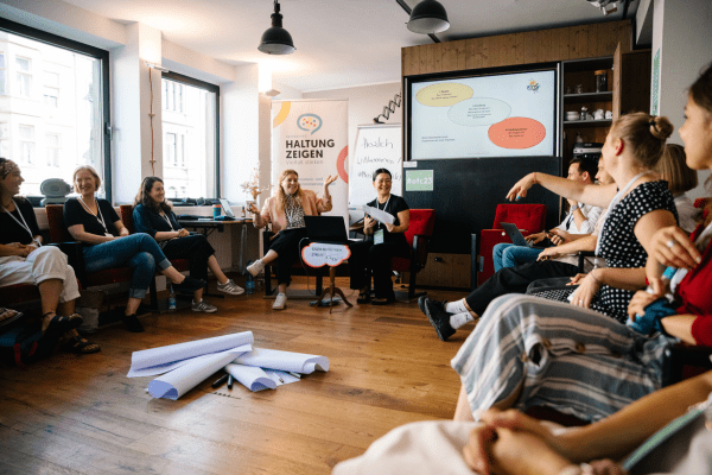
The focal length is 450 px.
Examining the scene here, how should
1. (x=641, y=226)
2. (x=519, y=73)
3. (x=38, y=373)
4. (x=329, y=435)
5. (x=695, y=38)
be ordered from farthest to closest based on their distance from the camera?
(x=519, y=73)
(x=695, y=38)
(x=38, y=373)
(x=329, y=435)
(x=641, y=226)

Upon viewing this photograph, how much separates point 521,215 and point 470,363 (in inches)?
152

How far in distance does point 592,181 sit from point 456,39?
2.49 metres

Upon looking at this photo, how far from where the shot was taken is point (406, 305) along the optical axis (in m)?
4.23

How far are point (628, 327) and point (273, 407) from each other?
145 centimetres

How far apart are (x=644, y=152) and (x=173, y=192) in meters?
5.48

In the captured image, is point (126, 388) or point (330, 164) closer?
point (126, 388)

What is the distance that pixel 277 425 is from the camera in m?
1.82

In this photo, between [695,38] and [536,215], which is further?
[536,215]

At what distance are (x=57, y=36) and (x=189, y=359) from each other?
3.90 m

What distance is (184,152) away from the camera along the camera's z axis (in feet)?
20.0

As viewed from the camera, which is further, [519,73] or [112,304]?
[519,73]

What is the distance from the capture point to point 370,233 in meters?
4.44

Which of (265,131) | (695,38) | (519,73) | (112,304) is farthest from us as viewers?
(265,131)

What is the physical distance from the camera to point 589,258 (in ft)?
8.05

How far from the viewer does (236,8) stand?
14.7ft

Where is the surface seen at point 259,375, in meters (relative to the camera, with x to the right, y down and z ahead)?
(-0.48, 0.69, 2.25)

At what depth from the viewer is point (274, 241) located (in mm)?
4352

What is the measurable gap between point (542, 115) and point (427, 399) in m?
3.93

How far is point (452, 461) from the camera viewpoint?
69cm

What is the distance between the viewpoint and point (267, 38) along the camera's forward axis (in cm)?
398

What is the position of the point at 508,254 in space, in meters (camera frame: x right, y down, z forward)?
(1.14, 0.13, 3.38)

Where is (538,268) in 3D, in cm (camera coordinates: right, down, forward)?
(108, 19, 269)
